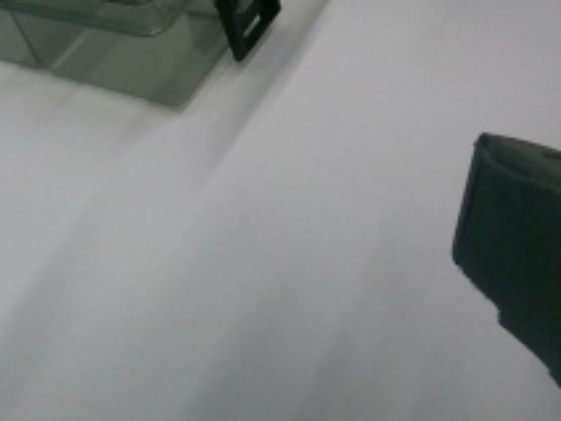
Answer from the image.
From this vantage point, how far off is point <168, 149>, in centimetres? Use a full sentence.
From the viewpoint of this photo, point <168, 149> is 17.5 cm away.
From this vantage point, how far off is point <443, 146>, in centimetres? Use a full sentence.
From the viewpoint of this photo, point <443, 146> is 16.6 cm away.
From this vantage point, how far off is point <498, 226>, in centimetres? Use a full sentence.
From the viewpoint of this photo, point <498, 226> is 8.3 cm away.
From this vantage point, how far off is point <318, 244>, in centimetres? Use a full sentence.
From the viewpoint of this photo, point <318, 244> is 15.1 cm away.
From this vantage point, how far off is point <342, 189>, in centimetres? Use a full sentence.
From the viewpoint of this photo, point <342, 189> is 16.1 cm away.
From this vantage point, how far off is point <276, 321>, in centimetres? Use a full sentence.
From the viewpoint of this photo, point <276, 321> is 14.0 cm away.
